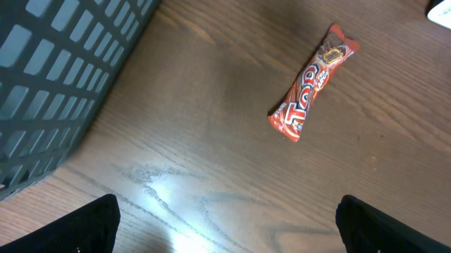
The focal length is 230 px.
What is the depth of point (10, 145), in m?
0.178
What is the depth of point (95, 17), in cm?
19.5
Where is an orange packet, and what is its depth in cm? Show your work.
Location: (339, 46)
Opposite edges: (280, 131), (345, 38)
Size in the image = sqrt((345 - 280)^2 + (131 - 38)^2) = 113 px
True size ≈ 17.5 cm
Distance from the camera = focal length * true size / size in the image = 230 * 17.5 / 113 = 35.6 cm
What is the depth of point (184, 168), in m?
0.333
